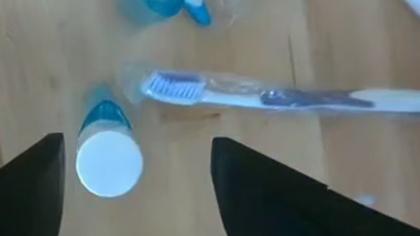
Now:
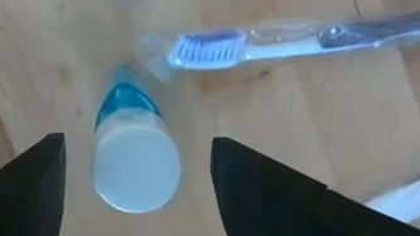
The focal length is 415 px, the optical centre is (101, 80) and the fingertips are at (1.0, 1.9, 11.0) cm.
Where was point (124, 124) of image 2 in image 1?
[105, 131]
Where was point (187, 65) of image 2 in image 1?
[155, 96]
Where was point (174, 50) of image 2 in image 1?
[147, 82]
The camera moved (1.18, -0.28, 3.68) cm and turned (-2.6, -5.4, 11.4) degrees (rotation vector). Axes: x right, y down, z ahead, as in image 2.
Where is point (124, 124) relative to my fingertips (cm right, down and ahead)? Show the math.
In image 1: (105, 131)
Lens distortion: small
Without the rotation = (105, 131) rotated by (2.6, 5.4, -11.4) degrees = (152, 107)
Shift in x = 152 − 124 = 28 px
Pixels from centre = 152 − 101 = 51 px
Depth = (focal length × move right − pixels from centre × move ahead) ÷ shift = (415 × 1.18 − 51 × 3.68) ÷ 28 = (489.7 − 187.68) ÷ 28 = 302.02 ÷ 28 = 10.8 cm
Right of the camera = (x − centre x) × depth ÷ focal length = (124 − 101) × 10.8 ÷ 415 = 0.6 cm
Down from the camera = (y − centre y) × depth ÷ focal length = (124 − 80) × 10.8 ÷ 415 = 1.1 cm
From the fingertips = (right, down, depth) − fingertips = (0.6, 1.1, 10.8) − (1.0, 1.9, 11.0) = (-0.4, -0.8, -0.2) cm
Is that point where the fingertips would close? yes
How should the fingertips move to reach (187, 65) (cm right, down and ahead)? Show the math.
In image 1: (155, 96)
Lens distortion: small
Without the rotation = (155, 96) rotated by (2.6, 5.4, -11.4) degrees = (195, 62)
Shift in x = 195 − 187 = 8 px, too small to triangulate
Depth by eye ≈ 17.4 cm
Right of the camera = (x − centre x) × depth ÷ focal length = (187 − 101) × 17.4 ÷ 415 = 3.6 cm
Down from the camera = (y − centre y) × depth ÷ focal length = (65 − 80) × 17.4 ÷ 415 = -0.6 cm
From the fingertips = (right, down, depth) − fingertips = (3.6, -0.6, 17.4) − (1.0, 1.9, 11.0) = (2.6, -2.5, 6.4) cm
Is that point where the fingertips would close? no
